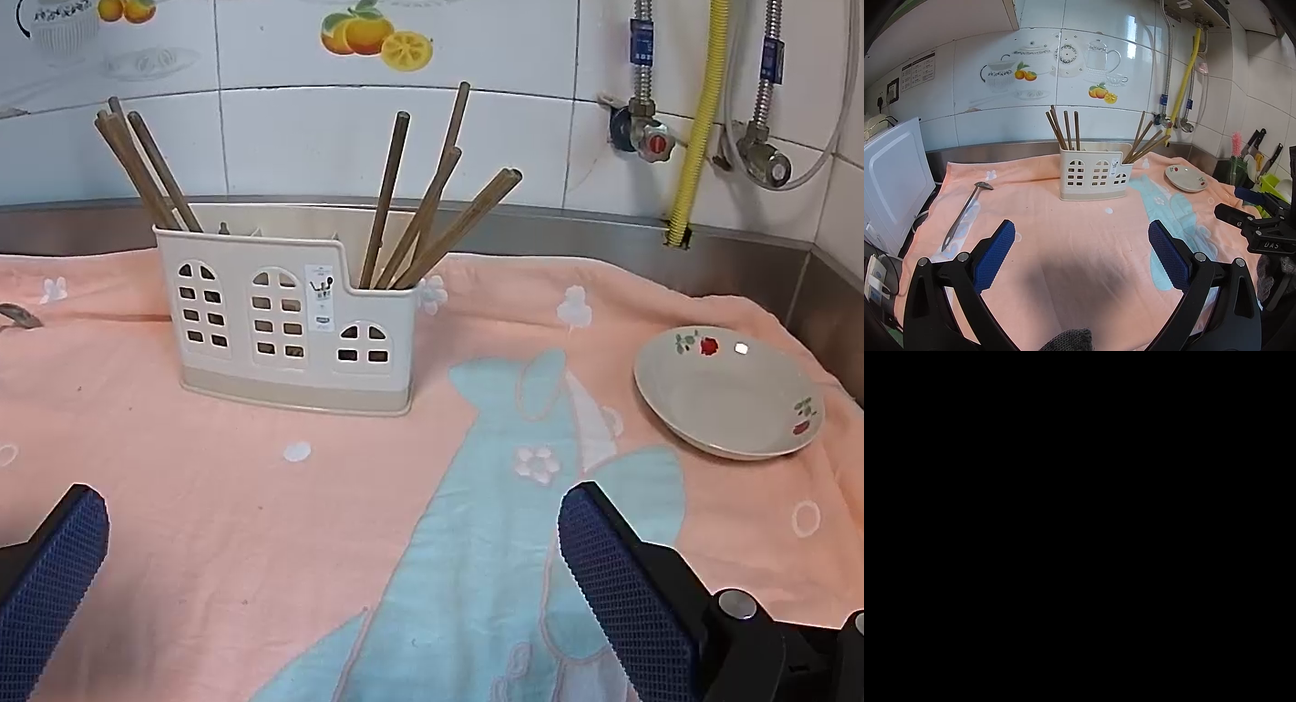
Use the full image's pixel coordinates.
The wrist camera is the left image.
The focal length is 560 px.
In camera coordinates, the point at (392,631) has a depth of 10.9 inches.
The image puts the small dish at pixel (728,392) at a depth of 18.3 inches.
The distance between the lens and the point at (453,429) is 16.8 inches.
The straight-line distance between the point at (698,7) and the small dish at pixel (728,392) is 13.9 inches.
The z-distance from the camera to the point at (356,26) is 17.0 inches.
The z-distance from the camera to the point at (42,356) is 17.5 inches.
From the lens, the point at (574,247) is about 20.5 inches away.
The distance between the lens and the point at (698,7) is 16.2 inches.
